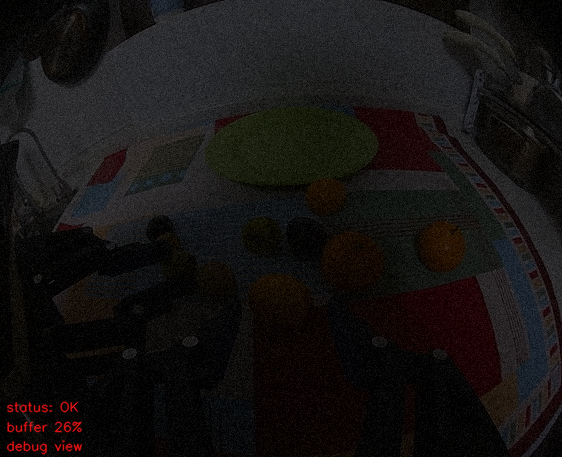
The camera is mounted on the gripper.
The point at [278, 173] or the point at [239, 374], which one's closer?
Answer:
The point at [239, 374].
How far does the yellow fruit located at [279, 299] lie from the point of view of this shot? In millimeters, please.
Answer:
115mm.
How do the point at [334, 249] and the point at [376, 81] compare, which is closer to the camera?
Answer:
The point at [334, 249].
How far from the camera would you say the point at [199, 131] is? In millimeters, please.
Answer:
323mm.
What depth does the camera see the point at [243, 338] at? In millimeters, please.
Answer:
129mm.
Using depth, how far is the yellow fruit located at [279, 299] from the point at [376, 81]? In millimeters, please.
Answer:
401mm.
